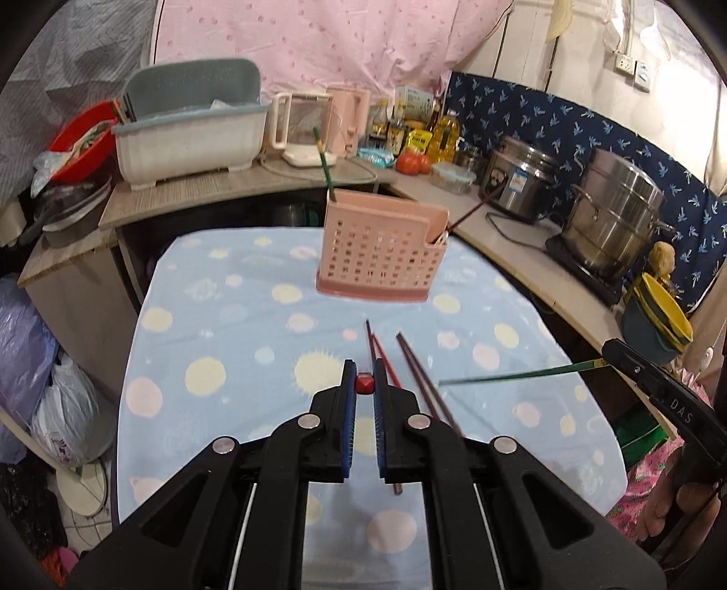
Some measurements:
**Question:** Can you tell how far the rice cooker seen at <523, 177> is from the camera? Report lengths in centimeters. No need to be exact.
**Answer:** Around 74 cm.

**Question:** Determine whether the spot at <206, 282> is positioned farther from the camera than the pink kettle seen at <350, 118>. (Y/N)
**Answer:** N.

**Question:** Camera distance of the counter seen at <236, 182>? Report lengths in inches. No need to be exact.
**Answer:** The depth is 23 in.

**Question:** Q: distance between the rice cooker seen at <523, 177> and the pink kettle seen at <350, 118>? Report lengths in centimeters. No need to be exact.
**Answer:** Somewhere around 59 cm.

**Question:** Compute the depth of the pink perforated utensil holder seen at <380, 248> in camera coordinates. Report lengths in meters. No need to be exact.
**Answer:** About 0.39 m.

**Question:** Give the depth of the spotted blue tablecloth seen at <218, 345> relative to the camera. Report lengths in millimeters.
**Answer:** Roughly 317 mm from the viewpoint.

